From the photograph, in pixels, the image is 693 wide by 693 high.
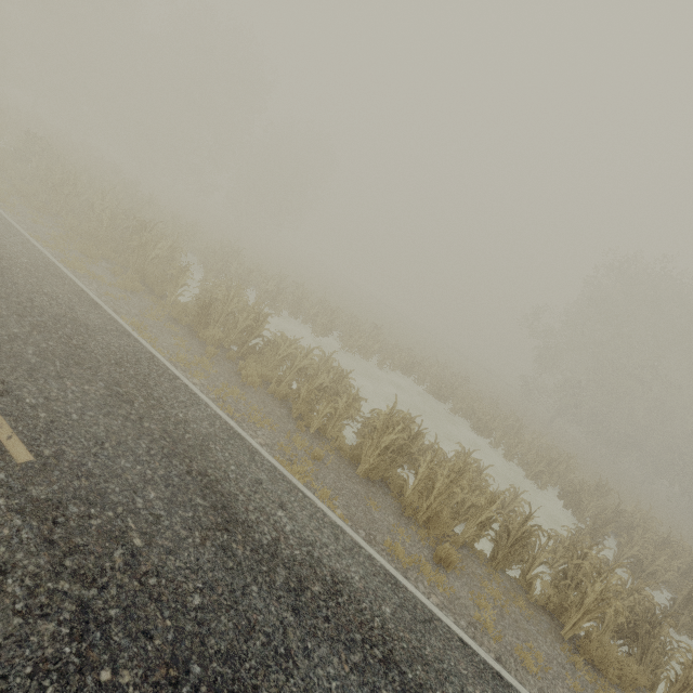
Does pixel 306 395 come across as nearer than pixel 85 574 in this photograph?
No

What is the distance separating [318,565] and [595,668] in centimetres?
670

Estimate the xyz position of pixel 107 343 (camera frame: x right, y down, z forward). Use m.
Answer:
(-5.36, -0.06, 7.79)

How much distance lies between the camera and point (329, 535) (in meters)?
6.28

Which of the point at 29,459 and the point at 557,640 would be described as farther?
the point at 557,640

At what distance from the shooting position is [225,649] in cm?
383

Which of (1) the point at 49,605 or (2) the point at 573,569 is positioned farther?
(2) the point at 573,569

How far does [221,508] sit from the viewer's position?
18.0 feet

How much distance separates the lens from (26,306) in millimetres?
7332

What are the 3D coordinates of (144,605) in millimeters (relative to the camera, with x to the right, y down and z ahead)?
(-2205, 2831, 3783)

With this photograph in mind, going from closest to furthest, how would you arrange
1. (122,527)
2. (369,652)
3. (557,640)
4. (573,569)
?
(122,527) < (369,652) < (557,640) < (573,569)

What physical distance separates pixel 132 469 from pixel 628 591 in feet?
41.3

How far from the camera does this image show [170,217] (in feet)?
69.6

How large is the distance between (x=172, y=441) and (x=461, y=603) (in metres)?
6.38

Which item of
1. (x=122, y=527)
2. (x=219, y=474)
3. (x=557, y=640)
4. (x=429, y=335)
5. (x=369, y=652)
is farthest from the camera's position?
(x=429, y=335)

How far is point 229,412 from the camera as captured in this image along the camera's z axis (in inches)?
321

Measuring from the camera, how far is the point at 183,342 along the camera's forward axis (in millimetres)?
10102

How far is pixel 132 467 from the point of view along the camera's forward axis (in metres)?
5.25
